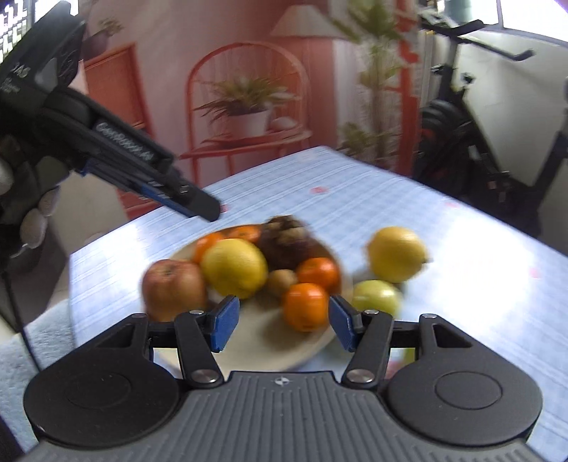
Operator: I want to know how far the lemon at (233,267) is from the camera. Answer in mm. A rough figure will do. Leave out the unit.
Robot: 221
Operator: Looking at the picture, what's the actual width of the lemon at (233,267)? Answer in mm. A rough figure will do. Leave out the unit.
Robot: 54
Operator: Let me know the depth of the cream plate at (263,342). Answer in mm. A rough figure will do. Leave out the unit.
Robot: 210
Operator: If you stretched a string from the cream plate at (263,342) straight to the lemon at (233,267), how long would it be? Answer in mm. A rough figure will do. Leave out the unit.
Robot: 69
